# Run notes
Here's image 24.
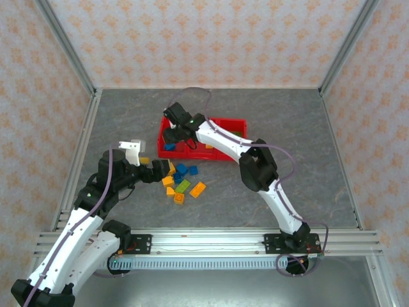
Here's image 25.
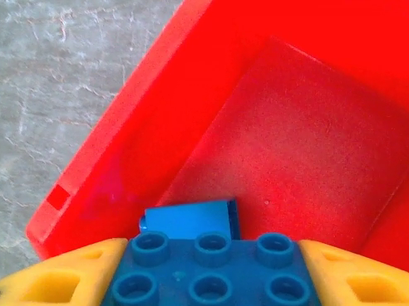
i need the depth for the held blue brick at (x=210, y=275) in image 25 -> 0.070 m
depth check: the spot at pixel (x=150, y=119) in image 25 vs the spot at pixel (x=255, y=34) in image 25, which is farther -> The spot at pixel (x=255, y=34) in image 25
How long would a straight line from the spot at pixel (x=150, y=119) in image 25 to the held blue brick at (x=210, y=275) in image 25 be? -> 0.067 m
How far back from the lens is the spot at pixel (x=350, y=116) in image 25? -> 0.165 m
